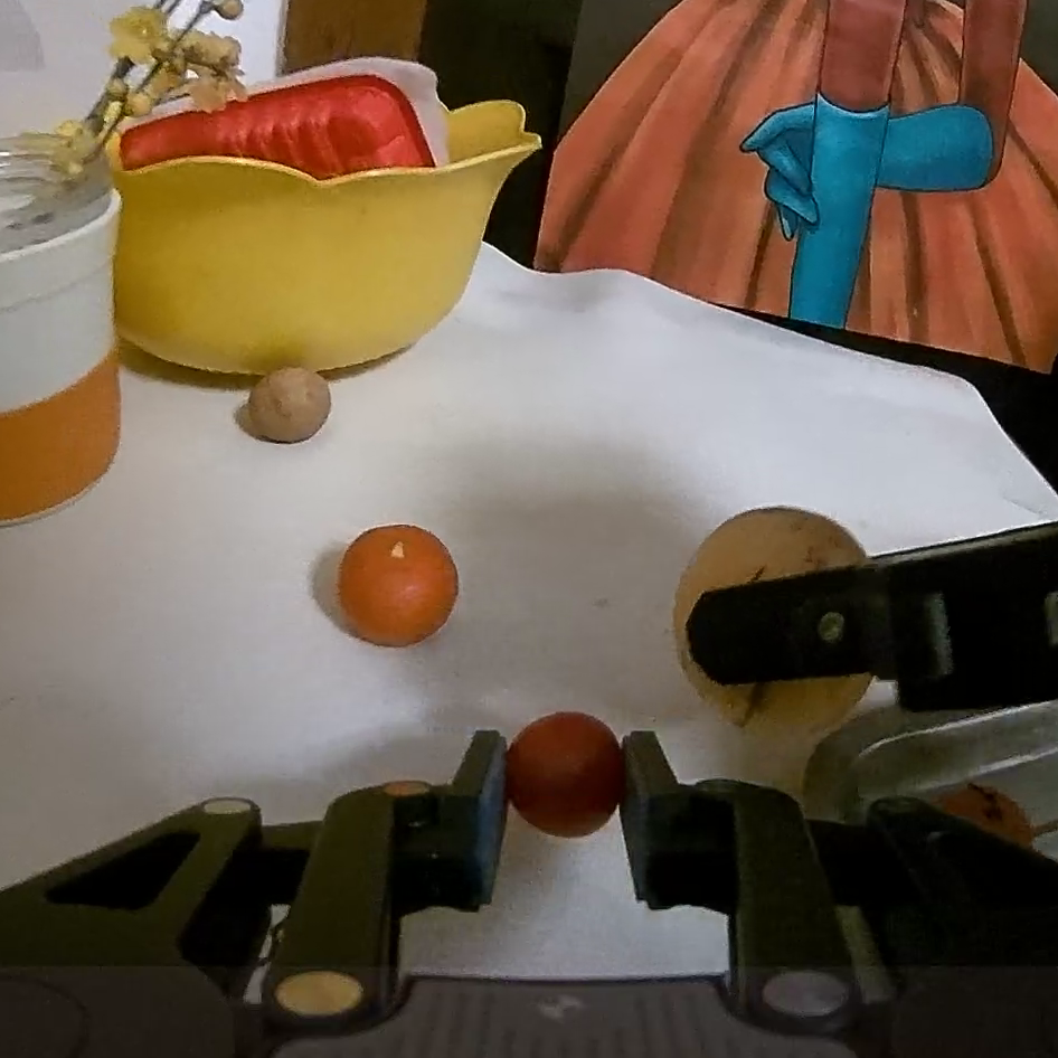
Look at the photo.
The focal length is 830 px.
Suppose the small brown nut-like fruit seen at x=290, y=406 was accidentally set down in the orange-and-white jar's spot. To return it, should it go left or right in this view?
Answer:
Right.
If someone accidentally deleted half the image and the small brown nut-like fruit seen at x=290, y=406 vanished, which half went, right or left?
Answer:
Left.
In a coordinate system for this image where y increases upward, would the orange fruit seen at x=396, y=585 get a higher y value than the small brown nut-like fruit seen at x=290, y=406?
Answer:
No.
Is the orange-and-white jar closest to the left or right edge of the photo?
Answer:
Left.
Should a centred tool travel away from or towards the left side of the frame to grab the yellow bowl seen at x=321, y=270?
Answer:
Towards.
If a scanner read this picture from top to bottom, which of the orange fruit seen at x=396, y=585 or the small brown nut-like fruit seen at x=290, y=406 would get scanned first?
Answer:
The small brown nut-like fruit.
